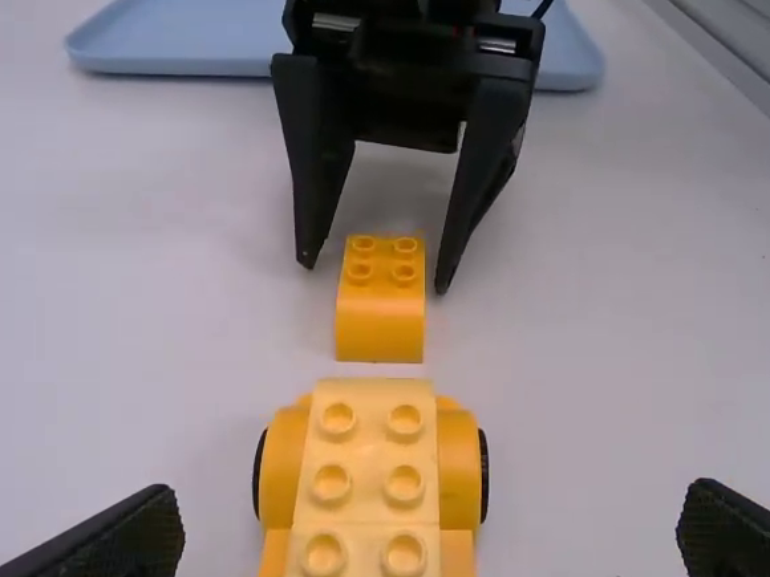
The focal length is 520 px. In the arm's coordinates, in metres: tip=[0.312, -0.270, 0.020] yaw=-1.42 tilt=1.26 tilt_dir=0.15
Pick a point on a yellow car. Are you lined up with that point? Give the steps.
Yellow car: at (364, 451)
Spot straight below the gripper: (432, 553)
Error right in the picture ≈ -0.017 m
Error up in the picture ≈ 0.023 m
Picture right, in the arm's axes = (cos(yaw), sin(yaw)) = (cos(-1.42), sin(-1.42)) = (0.150, -0.989)
Picture up, in the arm's axes = (-sin(yaw), cos(yaw)) = (0.989, 0.150)
Move = error right × picture right + error up × picture up = -0.017 × (0.150, -0.989) + 0.023 × (0.989, 0.150) = (0.020, 0.020) m
New position = tip + move = (0.312, -0.270) + (0.020, 0.020) = (0.332, -0.250) m
Distance to move = √(0.020² + 0.020²) = 0.028 m
Lined up (within 0.02 m)? 0.028 ≥ 0.02, so no
